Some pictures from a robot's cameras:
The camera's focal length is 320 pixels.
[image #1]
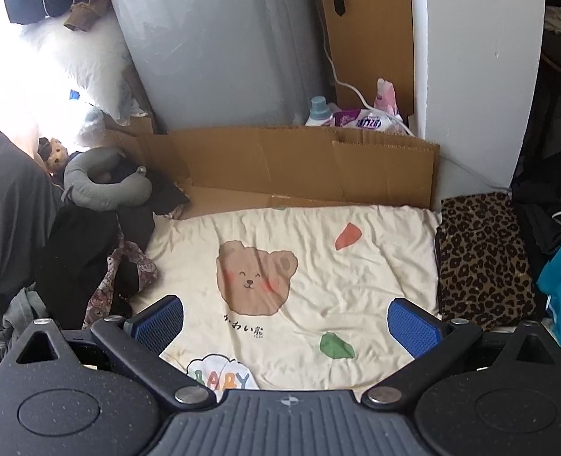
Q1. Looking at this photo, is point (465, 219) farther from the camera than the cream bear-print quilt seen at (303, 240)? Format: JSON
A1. {"answer": false}

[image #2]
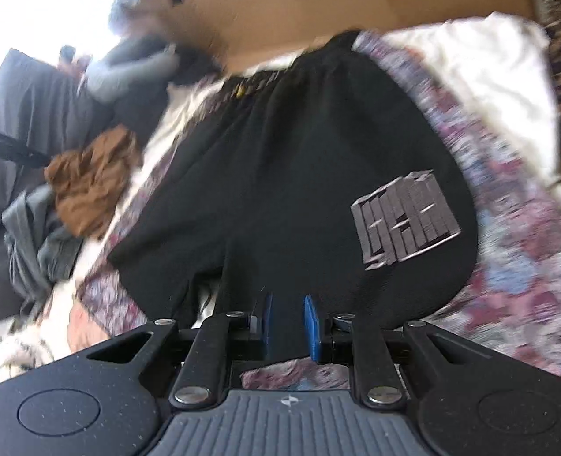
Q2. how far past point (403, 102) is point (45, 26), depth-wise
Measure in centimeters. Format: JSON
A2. {"answer_cm": 34.2}

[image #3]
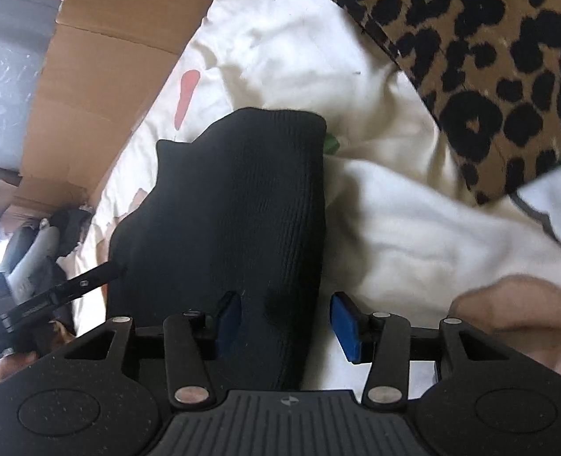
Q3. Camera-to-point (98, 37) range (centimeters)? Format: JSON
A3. {"answer_cm": 35.7}

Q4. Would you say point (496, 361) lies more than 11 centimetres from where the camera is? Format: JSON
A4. {"answer": false}

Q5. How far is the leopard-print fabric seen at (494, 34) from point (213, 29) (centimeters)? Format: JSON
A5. {"answer_cm": 31.5}

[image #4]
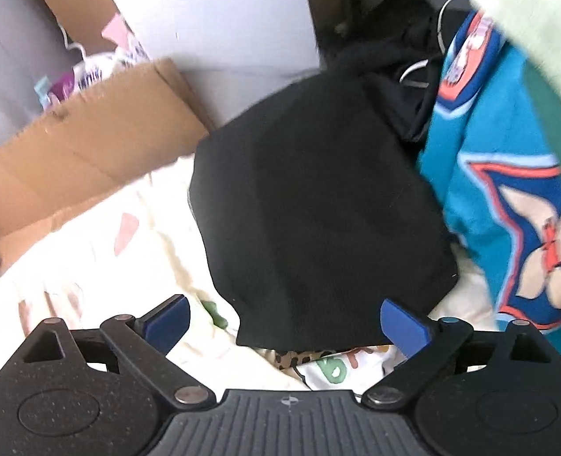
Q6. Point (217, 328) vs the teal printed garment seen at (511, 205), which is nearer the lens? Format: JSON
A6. {"answer": "teal printed garment seen at (511, 205)"}

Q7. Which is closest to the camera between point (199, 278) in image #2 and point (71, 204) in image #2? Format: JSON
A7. {"answer": "point (199, 278) in image #2"}

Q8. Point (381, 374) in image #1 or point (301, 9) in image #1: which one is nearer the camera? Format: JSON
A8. {"answer": "point (381, 374) in image #1"}

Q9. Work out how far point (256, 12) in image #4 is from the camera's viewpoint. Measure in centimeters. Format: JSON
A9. {"answer_cm": 37.5}

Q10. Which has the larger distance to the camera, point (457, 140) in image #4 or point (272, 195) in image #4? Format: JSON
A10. {"answer": "point (272, 195) in image #4"}

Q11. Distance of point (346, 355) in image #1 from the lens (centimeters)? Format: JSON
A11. {"answer_cm": 59.0}

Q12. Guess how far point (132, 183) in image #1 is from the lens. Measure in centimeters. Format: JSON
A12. {"answer_cm": 92.8}

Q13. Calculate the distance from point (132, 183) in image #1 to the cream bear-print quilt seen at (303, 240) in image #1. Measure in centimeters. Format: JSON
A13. {"answer_cm": 54.5}

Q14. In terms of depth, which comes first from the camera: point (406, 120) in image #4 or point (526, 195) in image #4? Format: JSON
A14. {"answer": "point (526, 195) in image #4"}

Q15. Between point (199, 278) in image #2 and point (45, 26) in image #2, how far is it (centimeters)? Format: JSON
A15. {"answer_cm": 99.4}

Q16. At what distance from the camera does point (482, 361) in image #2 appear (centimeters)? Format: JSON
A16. {"answer_cm": 6.2}

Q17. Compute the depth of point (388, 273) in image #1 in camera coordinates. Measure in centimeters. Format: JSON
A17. {"answer_cm": 68.3}

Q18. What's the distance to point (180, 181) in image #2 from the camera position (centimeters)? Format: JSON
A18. {"answer_cm": 51.3}

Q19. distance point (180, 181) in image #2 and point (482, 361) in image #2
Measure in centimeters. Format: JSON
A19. {"answer_cm": 50.8}

